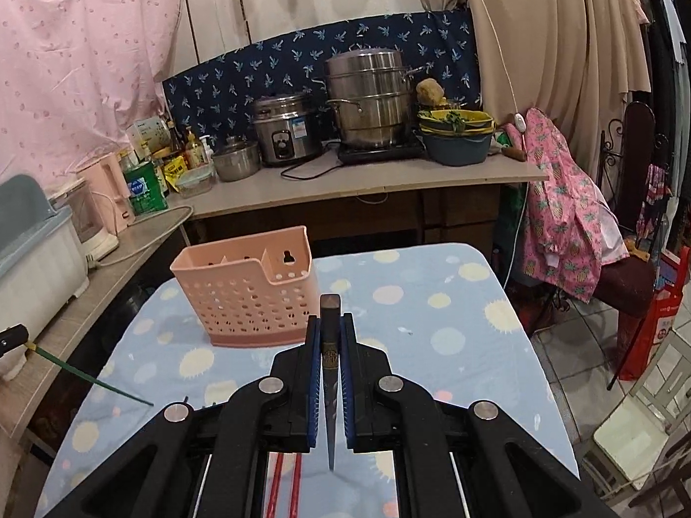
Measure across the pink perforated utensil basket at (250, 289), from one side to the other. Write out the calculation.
Physical size ≈ 15.8 cm
Opposite edges: (237, 237), (257, 346)
Apparent size = √((257 − 237)² + (346 − 237)²) = 111 px
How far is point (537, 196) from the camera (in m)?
0.80
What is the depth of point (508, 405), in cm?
26.2
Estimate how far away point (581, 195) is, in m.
0.74
